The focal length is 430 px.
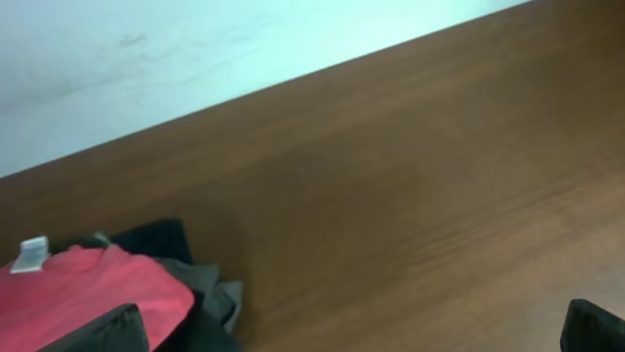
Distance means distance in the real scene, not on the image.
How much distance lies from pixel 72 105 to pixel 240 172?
0.885 ft

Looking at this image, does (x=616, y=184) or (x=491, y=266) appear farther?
(x=616, y=184)

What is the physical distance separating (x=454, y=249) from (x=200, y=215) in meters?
0.377

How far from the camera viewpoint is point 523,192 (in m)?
0.625

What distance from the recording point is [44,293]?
466 millimetres

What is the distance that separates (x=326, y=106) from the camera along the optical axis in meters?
0.759

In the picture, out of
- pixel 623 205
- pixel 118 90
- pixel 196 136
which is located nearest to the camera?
pixel 623 205

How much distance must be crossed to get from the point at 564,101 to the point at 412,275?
1.416 ft

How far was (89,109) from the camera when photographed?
0.705m

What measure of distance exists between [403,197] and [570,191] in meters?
0.257

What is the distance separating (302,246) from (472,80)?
0.437 metres

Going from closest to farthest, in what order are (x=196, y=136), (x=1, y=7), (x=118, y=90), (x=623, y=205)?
(x=1, y=7)
(x=623, y=205)
(x=118, y=90)
(x=196, y=136)

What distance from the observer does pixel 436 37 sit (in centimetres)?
83.4

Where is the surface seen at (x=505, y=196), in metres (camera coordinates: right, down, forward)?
(0.293, 0.031, 0.626)

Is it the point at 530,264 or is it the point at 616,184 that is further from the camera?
the point at 616,184

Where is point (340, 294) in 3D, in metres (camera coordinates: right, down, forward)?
(0.039, 0.158, 0.574)

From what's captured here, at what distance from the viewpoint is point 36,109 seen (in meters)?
0.674

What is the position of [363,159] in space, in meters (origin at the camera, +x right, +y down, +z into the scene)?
(0.083, -0.027, 0.690)

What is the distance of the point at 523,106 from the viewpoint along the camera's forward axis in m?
0.717

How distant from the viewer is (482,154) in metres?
0.671

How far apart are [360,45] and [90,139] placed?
1.623 ft

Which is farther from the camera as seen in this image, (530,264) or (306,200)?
(306,200)

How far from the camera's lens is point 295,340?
0.549 meters
